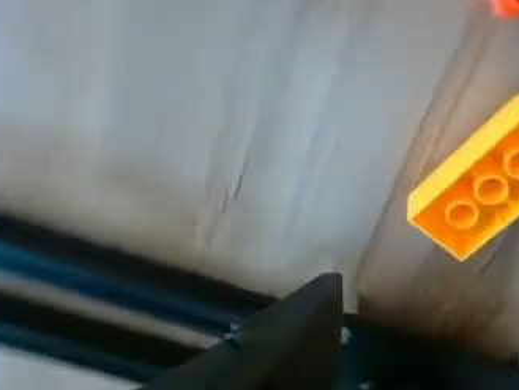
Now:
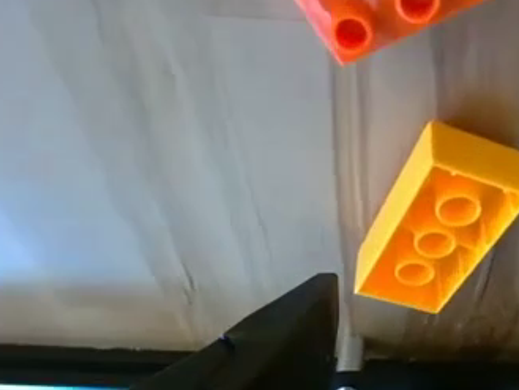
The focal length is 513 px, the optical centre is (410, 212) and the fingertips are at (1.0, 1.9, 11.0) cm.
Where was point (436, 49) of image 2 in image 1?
out of view
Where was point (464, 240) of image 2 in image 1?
[511, 195]
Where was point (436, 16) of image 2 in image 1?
out of view
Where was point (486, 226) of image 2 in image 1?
out of view
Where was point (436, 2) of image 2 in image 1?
out of view
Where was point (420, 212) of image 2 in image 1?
[492, 157]
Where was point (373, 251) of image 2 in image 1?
[435, 187]
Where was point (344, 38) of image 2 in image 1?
out of view
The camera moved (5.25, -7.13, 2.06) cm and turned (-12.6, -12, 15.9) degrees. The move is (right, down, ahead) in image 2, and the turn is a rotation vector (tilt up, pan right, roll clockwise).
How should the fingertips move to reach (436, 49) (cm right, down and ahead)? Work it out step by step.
Same point in image 1: out of view, so can't triangulate
Depth: about 13.0 cm
Right of the camera = (x - centre x) * depth / focal length = (436 - 410) * 13.0 / 513 = 0.7 cm
Down from the camera = (y - centre y) * depth / focal length = (49 - 212) * 13.0 / 513 = -4.1 cm
Offset = (right, down, depth) - fingertips = (0.7, -4.1, 13.0) - (1.0, 1.9, 11.0) = (-0.3, -6.0, 2.0) cm
Between the fingers? no
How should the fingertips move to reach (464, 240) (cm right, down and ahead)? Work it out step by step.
Same point in image 1: (511, 195)
Lens distortion: small
With the camera's turn undone = (511, 195) rotated by (12.6, 12, -15.9) degrees = (608, 29)
Disparity in y = 29 - 240 = -211 px
Pixels from centre = 29 - 212 = -183 px
Depth = (focal length * move down - pixels from centre * move ahead) / disparity = (513 * (-7.13) - (-183) * 2.06) / (-211) = (-3657.69 - (-376.98)) / (-211) = -3280.71 / (-211) = 15.5 cm
Right of the camera = (x - centre x) * depth / focal length = (464 - 410) * 15.5 / 513 = 1.6 cm
Down from the camera = (y - centre y) * depth / focal length = (240 - 212) * 15.5 / 513 = 0.8 cm
Offset = (right, down, depth) - fingertips = (1.6, 0.8, 15.5) - (1.0, 1.9, 11.0) = (0.6, -1.1, 4.5) cm
Between the fingers? no
